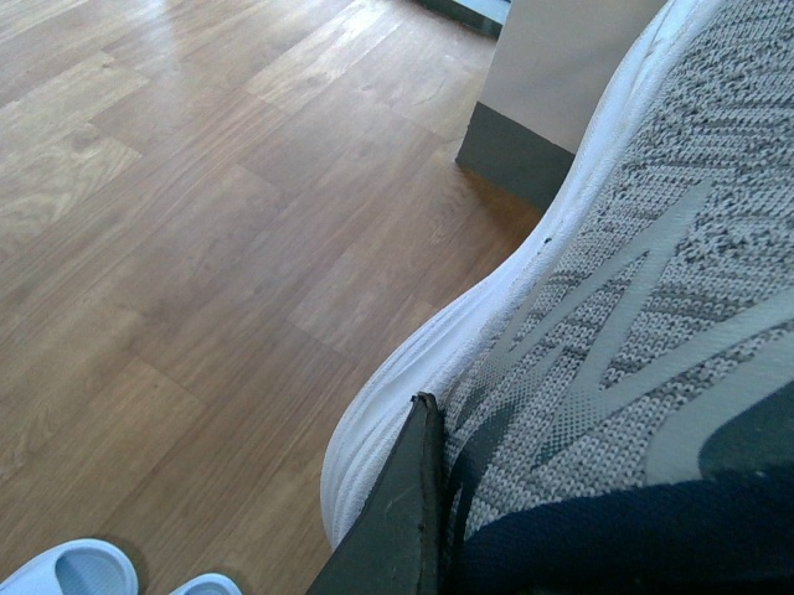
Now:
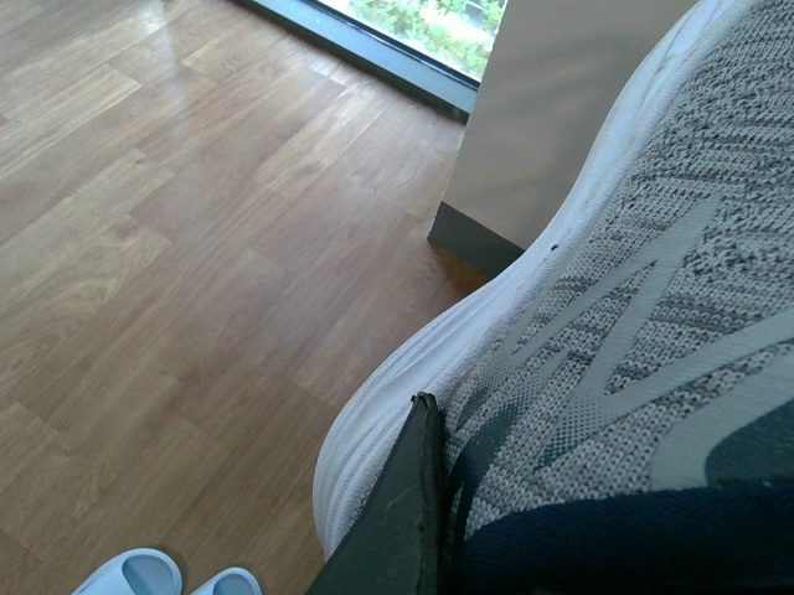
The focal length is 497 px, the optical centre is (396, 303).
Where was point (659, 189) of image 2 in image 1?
moved
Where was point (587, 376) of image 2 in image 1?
on the gripper
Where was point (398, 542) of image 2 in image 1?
on the gripper
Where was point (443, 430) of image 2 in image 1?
on the gripper
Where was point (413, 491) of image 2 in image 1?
on the gripper
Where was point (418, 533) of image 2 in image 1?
on the gripper
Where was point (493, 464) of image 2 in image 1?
on the gripper
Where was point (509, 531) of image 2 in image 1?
on the gripper
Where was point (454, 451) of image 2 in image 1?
on the gripper
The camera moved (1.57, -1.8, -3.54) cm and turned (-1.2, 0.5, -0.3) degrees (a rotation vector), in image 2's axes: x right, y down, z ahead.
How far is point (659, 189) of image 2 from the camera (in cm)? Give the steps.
Match in image 1: it moved, so can't triangulate
Estimated depth ≈ 9.4 cm
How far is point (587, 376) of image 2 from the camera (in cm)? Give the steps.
Match in image 1: it moves with the camera, so can't triangulate
Estimated depth ≈ 7.0 cm
